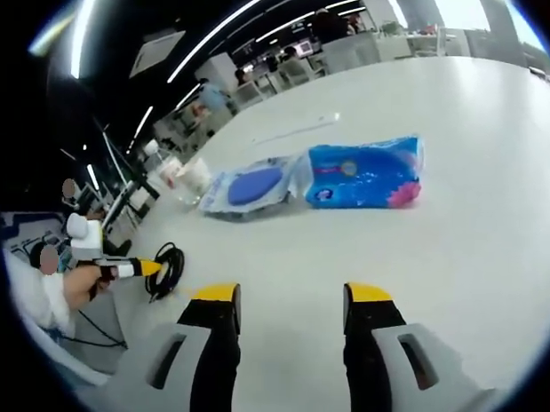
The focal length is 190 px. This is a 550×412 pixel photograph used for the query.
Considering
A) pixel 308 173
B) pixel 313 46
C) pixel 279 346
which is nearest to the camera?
pixel 279 346

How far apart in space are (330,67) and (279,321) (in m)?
1.603

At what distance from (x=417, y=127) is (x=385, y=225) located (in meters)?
0.179

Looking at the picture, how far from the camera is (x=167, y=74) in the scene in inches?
126.22

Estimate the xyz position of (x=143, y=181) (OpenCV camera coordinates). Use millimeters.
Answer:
(-639, -112, 743)

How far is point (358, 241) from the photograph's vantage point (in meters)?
0.154

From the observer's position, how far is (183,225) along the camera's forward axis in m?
0.374

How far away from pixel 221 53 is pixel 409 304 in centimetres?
560.5

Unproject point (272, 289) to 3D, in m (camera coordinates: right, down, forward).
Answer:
(-0.003, 0.079, 0.168)

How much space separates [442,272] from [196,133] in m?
4.913

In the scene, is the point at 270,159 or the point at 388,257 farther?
the point at 270,159

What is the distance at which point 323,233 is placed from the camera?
7.13 inches

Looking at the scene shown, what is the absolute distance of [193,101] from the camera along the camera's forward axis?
13.224 ft

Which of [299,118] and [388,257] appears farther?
[299,118]

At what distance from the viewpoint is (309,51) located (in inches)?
93.33

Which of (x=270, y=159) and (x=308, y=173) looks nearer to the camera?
(x=308, y=173)

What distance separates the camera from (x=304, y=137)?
350 millimetres

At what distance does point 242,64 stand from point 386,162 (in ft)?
12.738

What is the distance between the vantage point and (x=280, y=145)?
1.248 feet

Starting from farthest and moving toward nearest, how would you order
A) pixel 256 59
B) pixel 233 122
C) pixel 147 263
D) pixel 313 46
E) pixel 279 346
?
pixel 256 59
pixel 313 46
pixel 233 122
pixel 147 263
pixel 279 346

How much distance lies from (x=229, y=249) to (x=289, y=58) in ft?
9.177

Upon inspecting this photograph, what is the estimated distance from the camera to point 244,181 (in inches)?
12.62

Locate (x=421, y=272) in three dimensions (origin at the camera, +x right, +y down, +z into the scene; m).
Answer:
(0.109, 0.051, 0.103)
